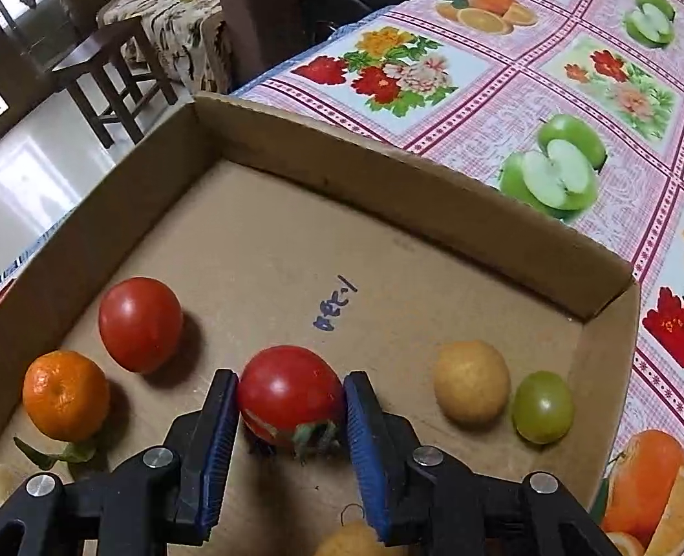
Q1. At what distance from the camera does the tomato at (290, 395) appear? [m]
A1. The tomato at (290, 395) sits about 0.103 metres away.

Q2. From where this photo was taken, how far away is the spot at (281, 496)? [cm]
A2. 11.6 centimetres or so.

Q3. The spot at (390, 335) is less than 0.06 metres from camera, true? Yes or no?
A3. No

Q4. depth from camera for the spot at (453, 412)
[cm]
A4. Roughly 11.9 centimetres.

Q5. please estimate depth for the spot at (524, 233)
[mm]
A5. Its depth is about 129 millimetres.

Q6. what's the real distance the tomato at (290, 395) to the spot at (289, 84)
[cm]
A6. ~19.9 centimetres

